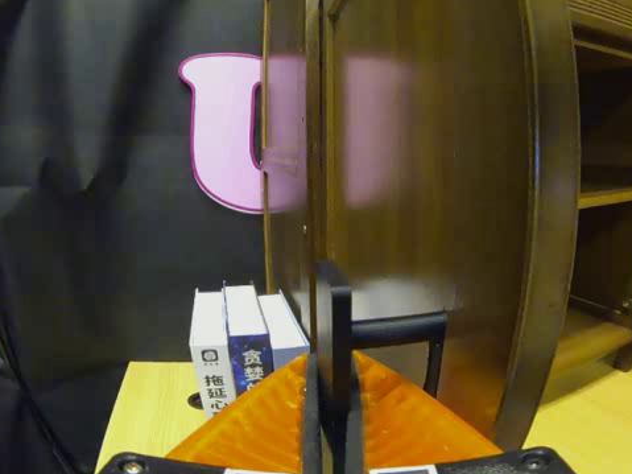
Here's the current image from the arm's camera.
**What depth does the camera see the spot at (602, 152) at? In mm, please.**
559 millimetres

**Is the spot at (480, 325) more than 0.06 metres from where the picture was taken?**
yes

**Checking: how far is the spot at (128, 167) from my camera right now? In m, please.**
0.589 metres

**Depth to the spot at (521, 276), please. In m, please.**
0.092 metres

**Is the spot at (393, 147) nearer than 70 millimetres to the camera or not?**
no

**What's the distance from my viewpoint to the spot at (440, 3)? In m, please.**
0.110 metres

